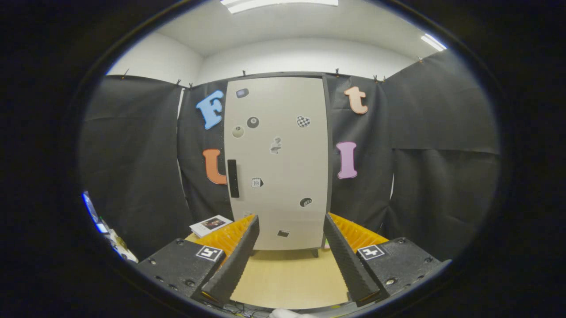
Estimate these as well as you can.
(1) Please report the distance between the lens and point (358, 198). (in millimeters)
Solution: ~1050 millimeters
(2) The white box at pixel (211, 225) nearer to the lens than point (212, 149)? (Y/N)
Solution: Y
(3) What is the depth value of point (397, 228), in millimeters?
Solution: ~848 millimeters
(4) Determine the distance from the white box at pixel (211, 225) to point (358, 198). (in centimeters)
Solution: ~109.5 centimeters
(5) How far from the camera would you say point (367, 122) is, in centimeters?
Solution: ~97.0 centimeters
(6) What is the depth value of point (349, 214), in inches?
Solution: ~42.2 inches
